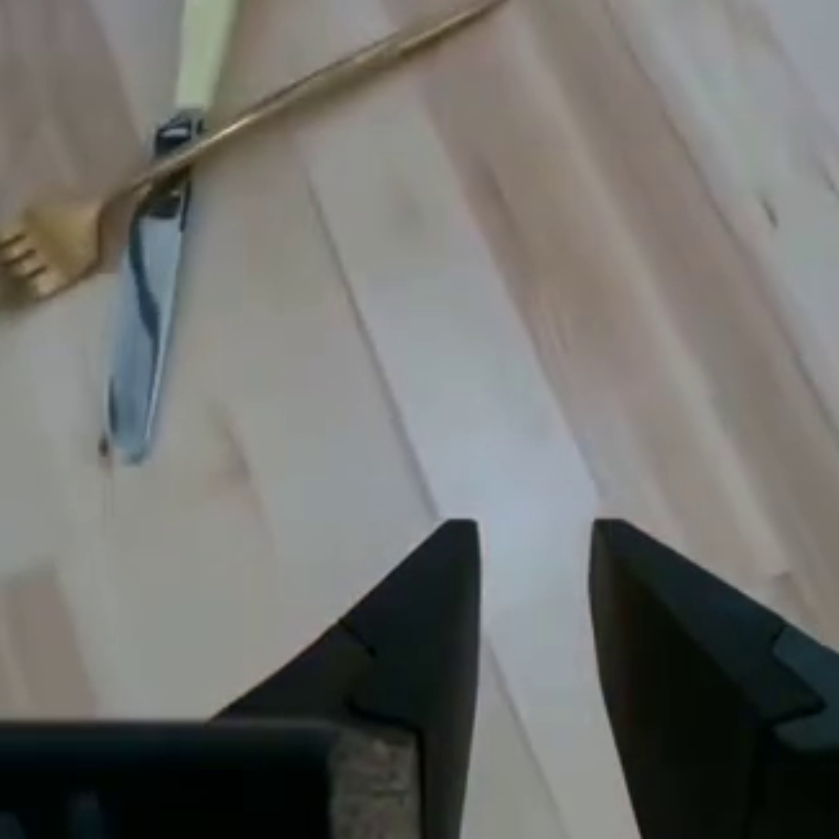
For the knife located at [135, 391] to come late in a sideways sweep across the picture, which side should the sweep start on, right or left? Answer: right
To hold on to the knife located at [135, 391] with a single half-width crop, which side should I cut away, right or left? Answer: right
